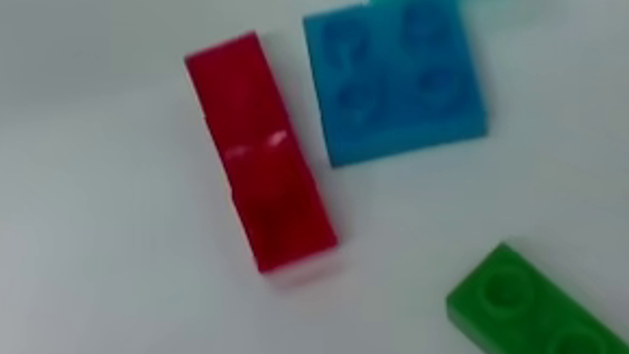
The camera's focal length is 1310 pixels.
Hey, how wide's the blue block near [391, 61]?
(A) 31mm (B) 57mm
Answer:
A
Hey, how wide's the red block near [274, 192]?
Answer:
15mm.
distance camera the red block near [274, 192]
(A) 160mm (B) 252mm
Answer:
B
